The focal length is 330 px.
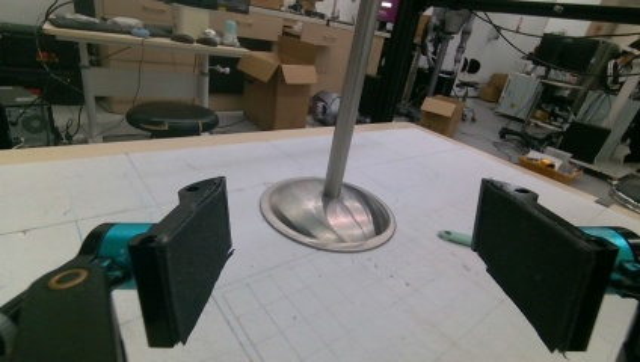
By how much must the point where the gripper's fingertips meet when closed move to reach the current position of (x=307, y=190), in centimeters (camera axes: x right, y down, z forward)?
(-2.5, 0.4, 26.8)

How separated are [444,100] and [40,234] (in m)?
3.150

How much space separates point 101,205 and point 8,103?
1475mm

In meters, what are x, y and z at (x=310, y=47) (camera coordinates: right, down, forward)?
(-0.076, -1.008, 2.473)

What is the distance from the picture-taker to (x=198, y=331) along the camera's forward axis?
8.14 inches

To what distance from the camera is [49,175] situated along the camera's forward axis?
0.336 metres

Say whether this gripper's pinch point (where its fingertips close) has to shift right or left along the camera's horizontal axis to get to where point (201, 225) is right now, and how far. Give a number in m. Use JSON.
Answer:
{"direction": "left", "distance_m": 0.038}

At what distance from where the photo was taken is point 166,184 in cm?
35.8

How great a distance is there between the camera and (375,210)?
37.3 cm

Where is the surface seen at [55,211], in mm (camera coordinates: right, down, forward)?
(-234, 28, 287)

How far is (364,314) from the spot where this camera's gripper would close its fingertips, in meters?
0.158

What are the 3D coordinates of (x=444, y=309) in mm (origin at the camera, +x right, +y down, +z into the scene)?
(98, 102, 257)

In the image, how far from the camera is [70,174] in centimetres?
34.4

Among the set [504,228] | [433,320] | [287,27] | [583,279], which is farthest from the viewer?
[287,27]

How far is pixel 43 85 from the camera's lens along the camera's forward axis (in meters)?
2.068

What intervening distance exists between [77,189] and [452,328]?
36.3 centimetres

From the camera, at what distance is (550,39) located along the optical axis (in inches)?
125.63

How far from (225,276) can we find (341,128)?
0.552 ft

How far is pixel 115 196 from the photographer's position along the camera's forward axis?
321 mm

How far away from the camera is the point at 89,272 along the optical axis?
6.2 cm

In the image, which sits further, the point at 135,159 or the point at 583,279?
the point at 135,159

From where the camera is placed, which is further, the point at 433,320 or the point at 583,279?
the point at 433,320

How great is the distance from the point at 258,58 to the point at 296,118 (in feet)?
1.637

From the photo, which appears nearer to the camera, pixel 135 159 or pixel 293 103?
pixel 135 159

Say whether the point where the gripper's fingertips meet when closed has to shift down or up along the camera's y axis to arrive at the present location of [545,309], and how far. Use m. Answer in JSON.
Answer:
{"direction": "down", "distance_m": 0.022}

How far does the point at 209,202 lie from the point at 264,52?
2.835 m

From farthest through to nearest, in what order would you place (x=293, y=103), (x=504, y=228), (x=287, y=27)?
(x=287, y=27) → (x=293, y=103) → (x=504, y=228)
